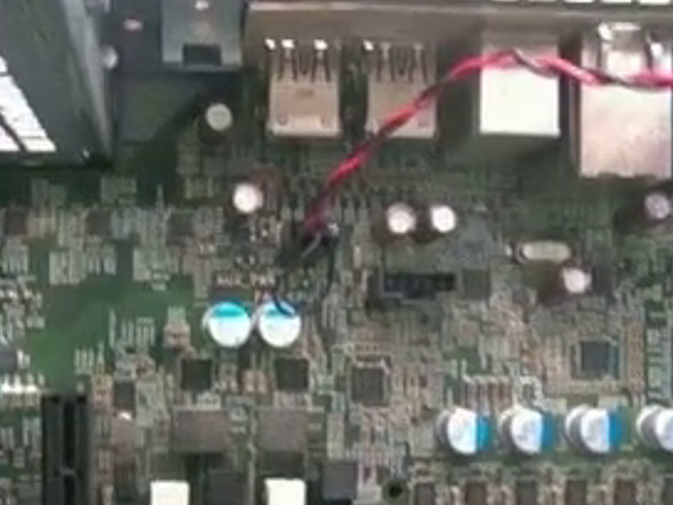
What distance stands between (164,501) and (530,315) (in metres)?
0.08

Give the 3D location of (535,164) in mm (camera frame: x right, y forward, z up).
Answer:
(37, 188, 16)

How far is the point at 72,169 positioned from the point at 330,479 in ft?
0.25

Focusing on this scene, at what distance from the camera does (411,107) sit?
156 millimetres

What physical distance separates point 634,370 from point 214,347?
84 millimetres

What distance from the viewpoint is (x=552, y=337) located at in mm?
199

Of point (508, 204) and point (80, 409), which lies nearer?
point (80, 409)

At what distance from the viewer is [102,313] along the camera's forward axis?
18.5 cm

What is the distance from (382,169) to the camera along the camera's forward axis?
195 millimetres

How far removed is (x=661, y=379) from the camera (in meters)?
0.20

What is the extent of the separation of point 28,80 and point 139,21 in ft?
0.13

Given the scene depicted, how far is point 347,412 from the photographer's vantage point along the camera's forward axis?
0.19m

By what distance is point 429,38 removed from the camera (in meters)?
0.18

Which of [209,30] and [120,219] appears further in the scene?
[120,219]

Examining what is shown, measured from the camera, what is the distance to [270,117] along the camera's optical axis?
0.18 m

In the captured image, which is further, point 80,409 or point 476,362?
point 476,362

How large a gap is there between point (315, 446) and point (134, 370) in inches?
1.49

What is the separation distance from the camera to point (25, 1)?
100 millimetres

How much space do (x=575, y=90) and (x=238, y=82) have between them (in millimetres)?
60

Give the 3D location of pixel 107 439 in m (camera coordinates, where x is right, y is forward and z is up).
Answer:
(-0.044, 0.182, -0.036)

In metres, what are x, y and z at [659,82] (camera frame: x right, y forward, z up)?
(0.053, 0.171, 0.028)
